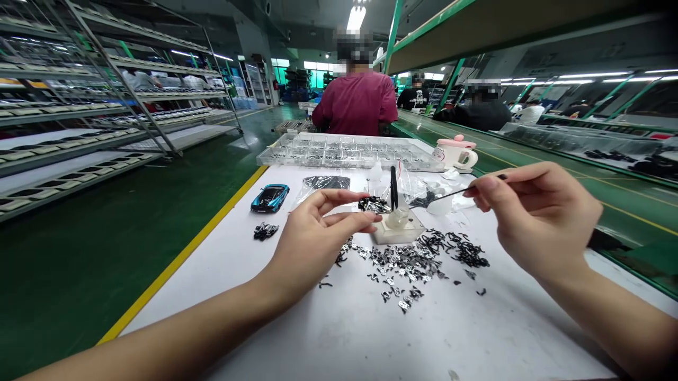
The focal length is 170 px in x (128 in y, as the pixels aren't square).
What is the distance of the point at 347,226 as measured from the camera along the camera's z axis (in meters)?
0.133

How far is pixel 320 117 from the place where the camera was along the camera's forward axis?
1160 mm

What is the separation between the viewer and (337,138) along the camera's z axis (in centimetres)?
67.5

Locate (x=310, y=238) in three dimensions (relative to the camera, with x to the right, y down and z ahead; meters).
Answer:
(-0.027, 0.049, 0.129)

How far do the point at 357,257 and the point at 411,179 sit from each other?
0.793 ft

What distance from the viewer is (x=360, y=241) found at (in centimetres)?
24.9

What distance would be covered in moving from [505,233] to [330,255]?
13.9 centimetres

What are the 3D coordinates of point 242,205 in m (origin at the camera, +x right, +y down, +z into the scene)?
(-0.186, 0.036, 0.302)

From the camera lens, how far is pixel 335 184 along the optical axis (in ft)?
1.208

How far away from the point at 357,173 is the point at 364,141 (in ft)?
0.959

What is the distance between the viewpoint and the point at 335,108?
1043 millimetres

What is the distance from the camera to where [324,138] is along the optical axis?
26.30 inches

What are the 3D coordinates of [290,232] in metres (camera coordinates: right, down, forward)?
(-0.046, 0.047, 0.140)

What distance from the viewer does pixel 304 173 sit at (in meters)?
0.423

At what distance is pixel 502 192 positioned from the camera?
0.421 ft

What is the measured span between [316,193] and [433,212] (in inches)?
10.24
